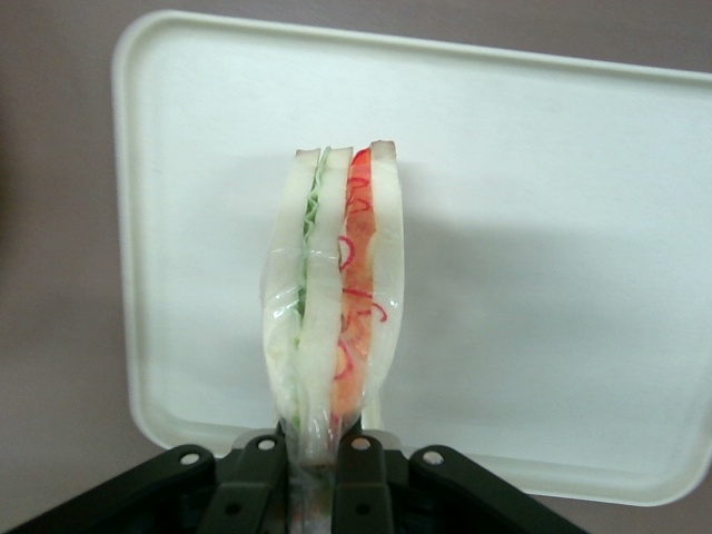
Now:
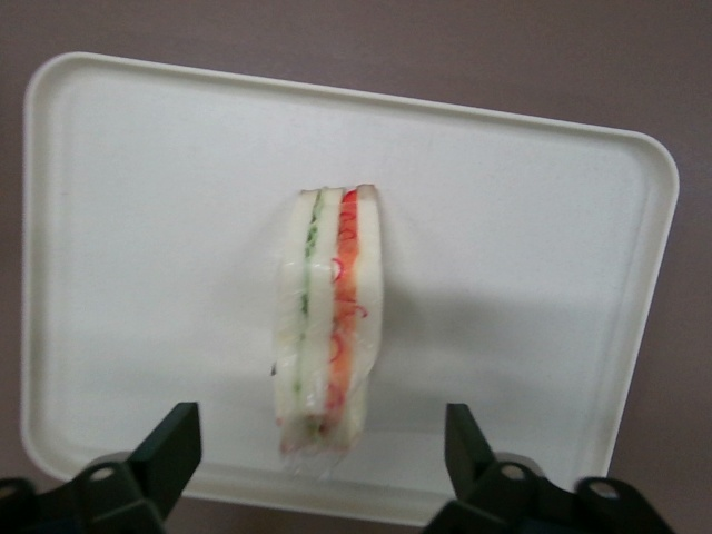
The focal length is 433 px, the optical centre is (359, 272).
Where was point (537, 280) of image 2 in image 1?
[662, 255]
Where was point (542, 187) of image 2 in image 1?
[680, 153]
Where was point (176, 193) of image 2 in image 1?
[276, 167]
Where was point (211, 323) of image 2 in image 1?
hidden
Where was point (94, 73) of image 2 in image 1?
[184, 35]
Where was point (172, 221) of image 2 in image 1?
[273, 198]
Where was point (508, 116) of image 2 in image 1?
[653, 72]
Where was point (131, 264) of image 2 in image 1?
[230, 243]
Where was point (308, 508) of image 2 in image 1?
hidden
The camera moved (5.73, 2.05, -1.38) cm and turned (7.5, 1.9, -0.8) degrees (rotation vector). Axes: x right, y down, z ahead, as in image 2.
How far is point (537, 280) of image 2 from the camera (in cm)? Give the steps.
In image 1: (662, 255)
Lens distortion: small
Without the rotation = (662, 255) rotated by (-7.5, -1.9, 0.8) degrees = (642, 316)
Parallax in x = 642 − 537 = 105 px
Pixels from centre = 642 − 359 = 283 px
Depth = (focal length × move right − pixels from centre × move ahead) / parallax = (433 × 5.73 − 283 × (-1.38)) / 105 = (2481.09 − (-390.54)) / 105 = 2871.63 / 105 = 27.3 cm
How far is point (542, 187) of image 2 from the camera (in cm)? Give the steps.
In image 1: (680, 153)
Lens distortion: small
Without the rotation = (680, 153) rotated by (-7.5, -1.9, 0.8) degrees = (652, 218)
Parallax in x = 652 − 542 = 110 px
Pixels from centre = 652 − 359 = 293 px
Depth = (focal length × move right − pixels from centre × move ahead) / parallax = (433 × 5.73 − 293 × (-1.38)) / 110 = (2481.09 − (-404.34)) / 110 = 2885.43 / 110 = 26.2 cm
